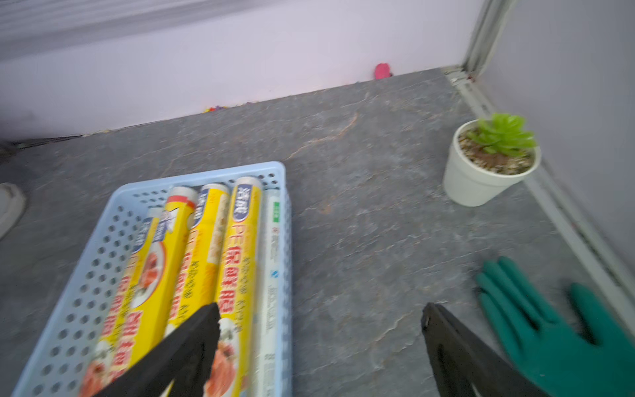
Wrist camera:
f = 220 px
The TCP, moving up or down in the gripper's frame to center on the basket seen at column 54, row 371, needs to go 7in down.
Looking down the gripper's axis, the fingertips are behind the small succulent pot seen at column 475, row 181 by 8in.
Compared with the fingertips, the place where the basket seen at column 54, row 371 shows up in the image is lower.
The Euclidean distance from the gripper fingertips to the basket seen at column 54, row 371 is 13in.
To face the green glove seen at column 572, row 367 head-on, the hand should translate 10in right and 6in down.
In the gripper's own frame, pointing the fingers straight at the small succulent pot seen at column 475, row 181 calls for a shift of 8in right and 1in down.
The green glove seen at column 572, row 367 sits 9in from the camera.
